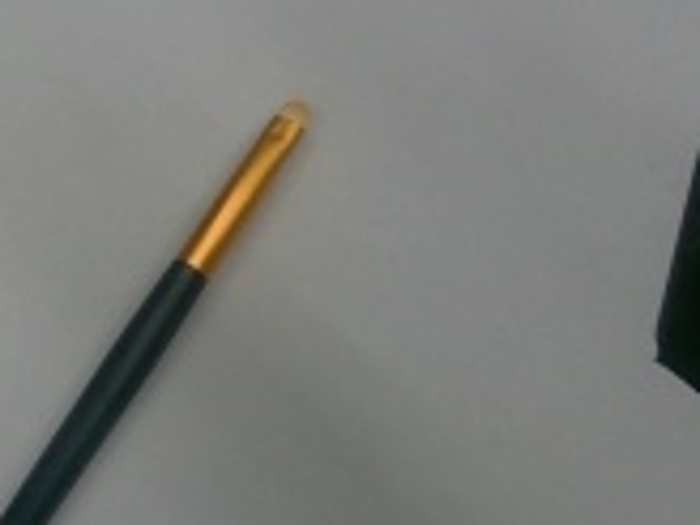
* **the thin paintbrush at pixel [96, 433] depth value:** 6.2 in
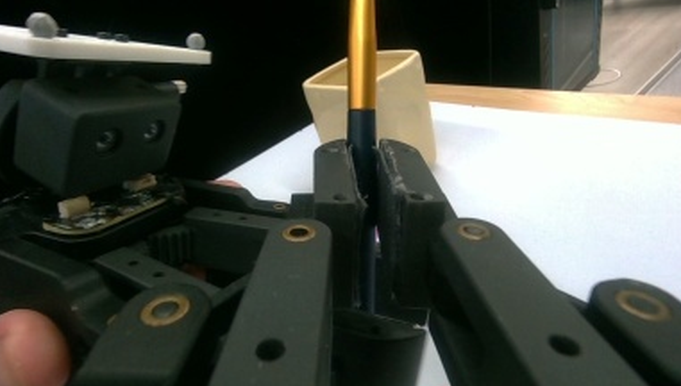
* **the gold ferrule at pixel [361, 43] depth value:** 3.8 in
